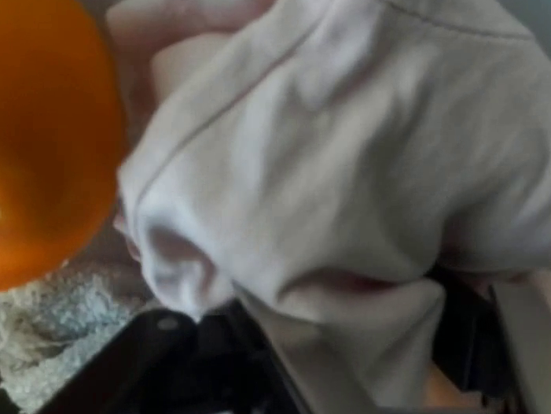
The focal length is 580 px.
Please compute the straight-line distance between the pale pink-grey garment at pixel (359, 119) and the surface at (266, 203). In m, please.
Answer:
0.023 m
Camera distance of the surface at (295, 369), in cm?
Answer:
9.7 cm
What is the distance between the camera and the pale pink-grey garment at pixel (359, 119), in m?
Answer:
0.109 m
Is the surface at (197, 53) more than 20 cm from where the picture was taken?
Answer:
No
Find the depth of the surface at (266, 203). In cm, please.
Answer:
11.0 cm
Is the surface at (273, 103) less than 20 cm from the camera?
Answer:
Yes
